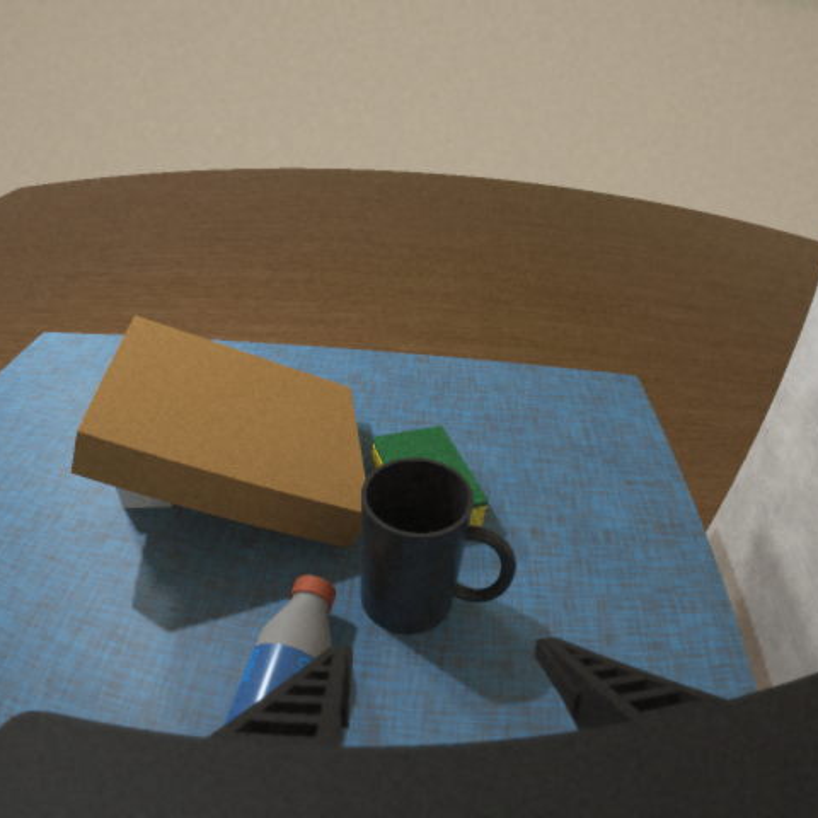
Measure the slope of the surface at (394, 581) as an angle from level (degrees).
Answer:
90
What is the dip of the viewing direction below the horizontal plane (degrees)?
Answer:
36
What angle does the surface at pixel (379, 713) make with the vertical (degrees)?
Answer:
90
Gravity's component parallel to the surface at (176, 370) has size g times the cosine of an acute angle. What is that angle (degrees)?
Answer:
65
